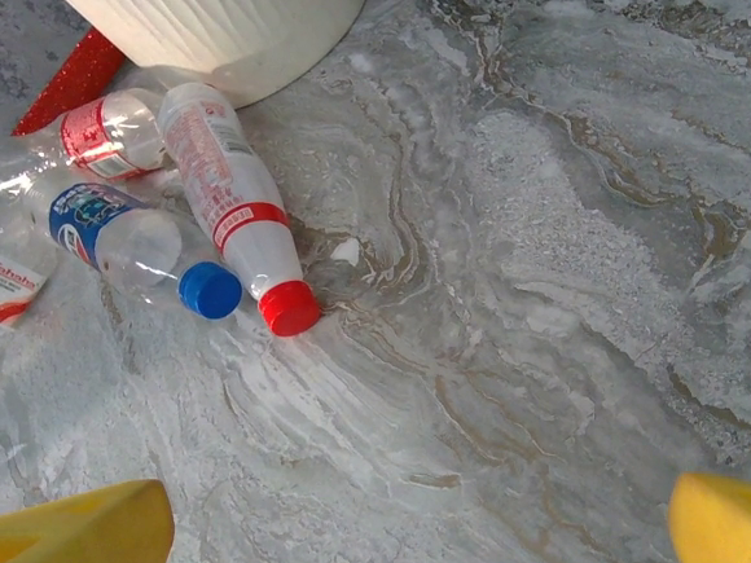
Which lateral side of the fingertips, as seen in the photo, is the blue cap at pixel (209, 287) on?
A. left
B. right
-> A.
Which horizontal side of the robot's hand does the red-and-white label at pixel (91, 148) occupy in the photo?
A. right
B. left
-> B.
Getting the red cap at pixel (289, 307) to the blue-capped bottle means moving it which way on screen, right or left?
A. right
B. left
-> B.
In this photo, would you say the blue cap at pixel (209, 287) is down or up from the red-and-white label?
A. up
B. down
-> B.
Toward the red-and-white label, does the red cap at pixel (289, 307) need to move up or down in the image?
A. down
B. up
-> B.
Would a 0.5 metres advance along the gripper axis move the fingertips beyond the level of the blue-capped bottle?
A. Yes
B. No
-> A.
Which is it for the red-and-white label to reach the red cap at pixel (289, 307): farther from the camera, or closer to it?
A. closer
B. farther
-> A.
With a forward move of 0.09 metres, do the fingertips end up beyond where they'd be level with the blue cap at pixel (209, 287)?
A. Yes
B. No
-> B.
